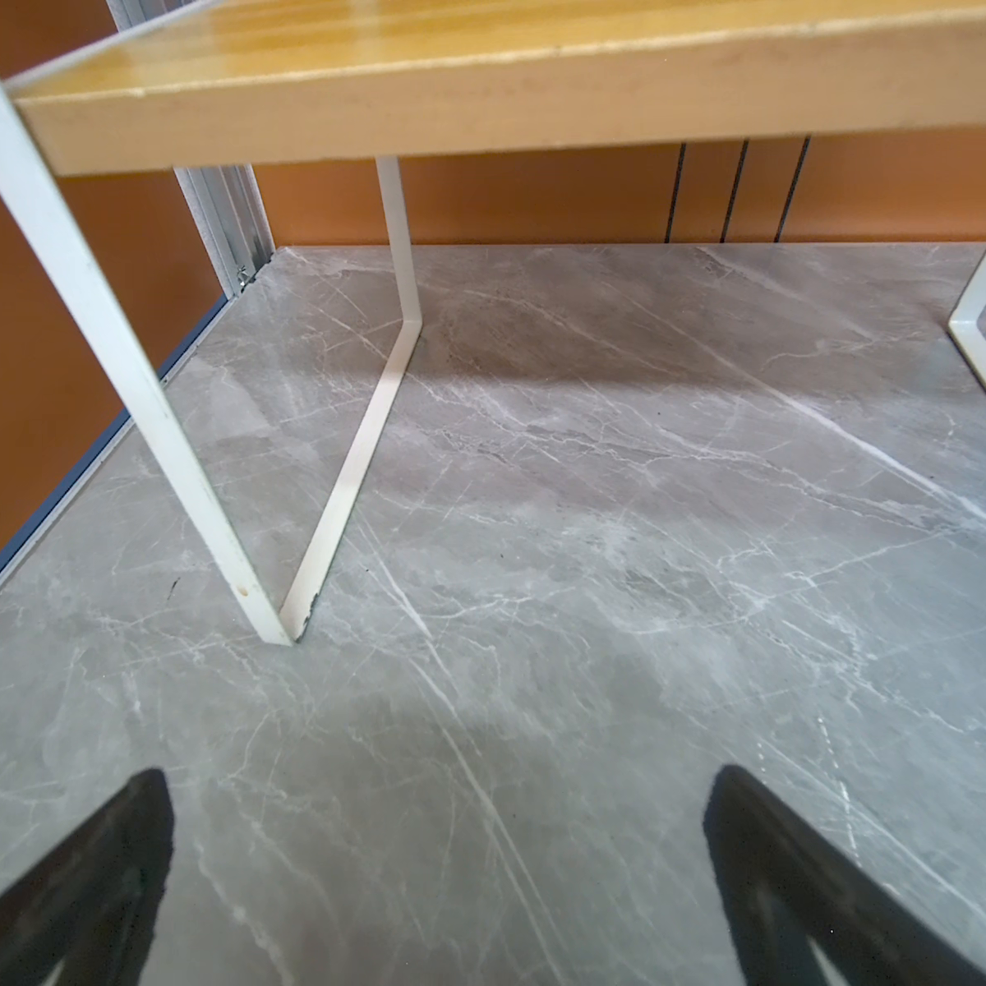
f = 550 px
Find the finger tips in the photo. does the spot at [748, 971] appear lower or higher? lower
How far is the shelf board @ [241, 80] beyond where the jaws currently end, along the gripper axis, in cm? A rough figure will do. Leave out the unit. 4
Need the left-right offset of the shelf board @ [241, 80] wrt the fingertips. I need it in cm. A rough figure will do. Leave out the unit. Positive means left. 3
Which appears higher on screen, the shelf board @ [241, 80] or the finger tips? the shelf board @ [241, 80]
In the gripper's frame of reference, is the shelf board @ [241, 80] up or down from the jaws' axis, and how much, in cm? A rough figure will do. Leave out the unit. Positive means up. 10
